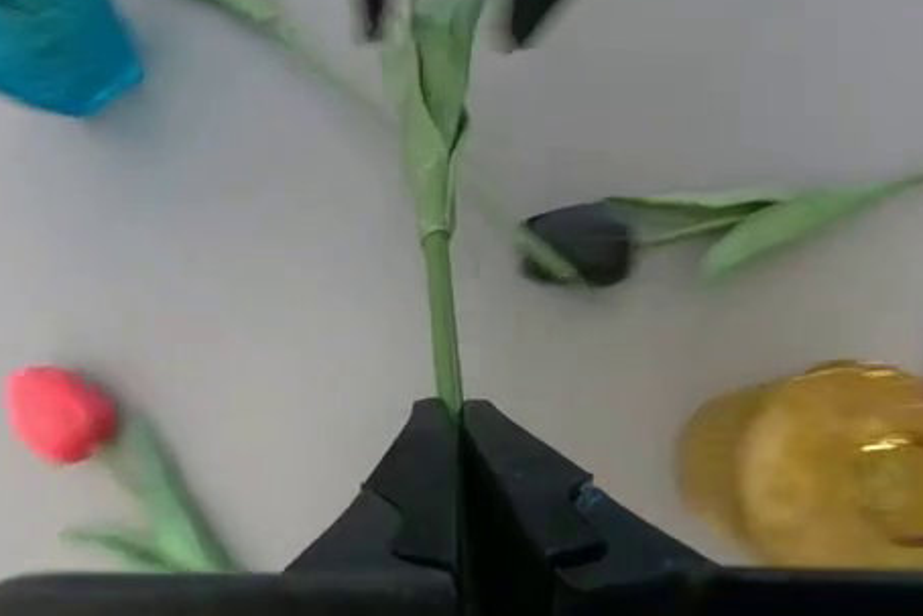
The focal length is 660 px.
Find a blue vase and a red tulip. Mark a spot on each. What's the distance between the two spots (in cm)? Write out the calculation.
Blue vase: at (9, 13), depth ≈ 23.5 cm
Red tulip: at (59, 407), depth ≈ 26.8 cm
Gap across the image ≈ 14.6 cm
Depth gap = 26.8 - 23.5 = 3.3 cm
Straight-line distance = √(gap across the image² + depth gap²) = √(14.6² + 3.3²) = 15.0 cm
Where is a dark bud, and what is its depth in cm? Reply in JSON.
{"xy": [582, 230], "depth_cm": 26.1}
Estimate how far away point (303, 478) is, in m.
0.282
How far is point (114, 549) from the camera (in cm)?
27.5
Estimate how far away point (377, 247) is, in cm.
29.2
